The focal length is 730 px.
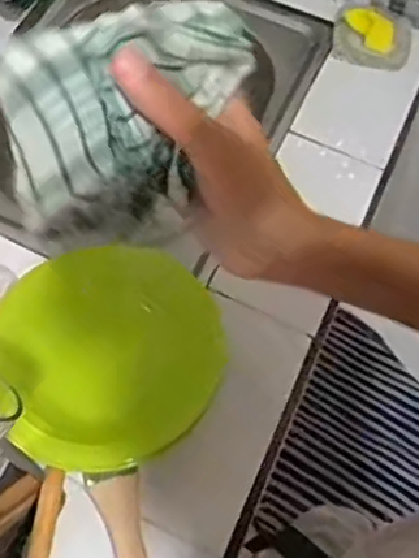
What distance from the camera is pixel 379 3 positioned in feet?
3.296

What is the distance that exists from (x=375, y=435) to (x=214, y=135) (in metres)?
0.635

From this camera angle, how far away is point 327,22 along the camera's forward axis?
1005mm

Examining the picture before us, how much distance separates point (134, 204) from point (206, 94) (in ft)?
0.215

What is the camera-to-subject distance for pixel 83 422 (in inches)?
28.15

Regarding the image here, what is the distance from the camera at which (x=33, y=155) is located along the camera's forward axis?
0.310 m

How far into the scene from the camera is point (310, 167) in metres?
0.964

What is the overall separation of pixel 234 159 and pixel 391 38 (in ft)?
2.367

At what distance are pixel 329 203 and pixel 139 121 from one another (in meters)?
0.691

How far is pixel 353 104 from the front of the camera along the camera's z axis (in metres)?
1.187

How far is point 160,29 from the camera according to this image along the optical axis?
303 mm

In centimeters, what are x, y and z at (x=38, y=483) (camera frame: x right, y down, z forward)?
(-15.4, 18.1, 66.7)

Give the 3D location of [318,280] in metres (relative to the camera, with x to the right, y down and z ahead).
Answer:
(0.058, 0.000, 0.398)

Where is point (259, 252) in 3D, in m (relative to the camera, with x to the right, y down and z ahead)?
(0.025, -0.013, 0.369)

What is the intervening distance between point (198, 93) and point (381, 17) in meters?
0.724

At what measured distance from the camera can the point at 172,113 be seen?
1.059 feet

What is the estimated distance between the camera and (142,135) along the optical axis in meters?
0.332
